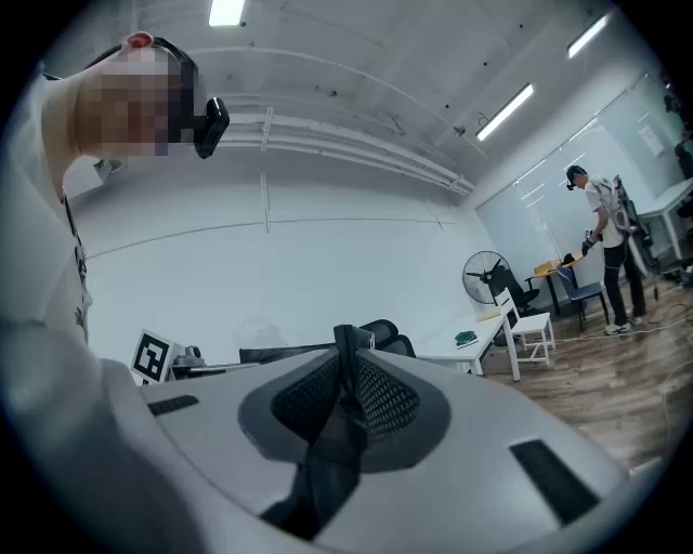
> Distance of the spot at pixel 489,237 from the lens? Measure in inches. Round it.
107 in
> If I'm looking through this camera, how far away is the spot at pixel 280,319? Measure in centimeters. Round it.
108 cm
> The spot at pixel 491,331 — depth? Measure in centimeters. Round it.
94 cm
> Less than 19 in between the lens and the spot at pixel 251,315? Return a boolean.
False
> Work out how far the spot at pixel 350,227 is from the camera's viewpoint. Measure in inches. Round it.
64 in
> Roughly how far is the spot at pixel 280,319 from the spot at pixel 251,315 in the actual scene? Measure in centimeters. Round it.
20 cm
